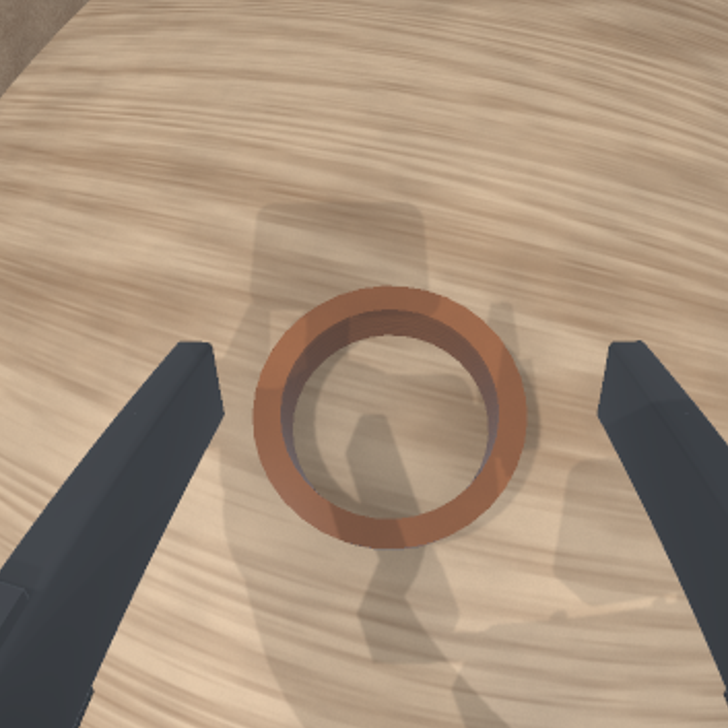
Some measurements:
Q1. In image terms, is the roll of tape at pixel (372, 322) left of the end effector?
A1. Yes

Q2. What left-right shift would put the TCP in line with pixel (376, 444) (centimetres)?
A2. Left 1.2 cm

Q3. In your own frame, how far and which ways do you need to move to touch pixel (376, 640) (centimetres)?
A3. Left 1.0 cm, down 11.3 cm and forward 0.6 cm

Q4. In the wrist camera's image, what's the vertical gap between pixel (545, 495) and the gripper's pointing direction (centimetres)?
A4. Down 7.8 cm

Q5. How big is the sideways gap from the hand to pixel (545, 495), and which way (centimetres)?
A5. Right 5.2 cm

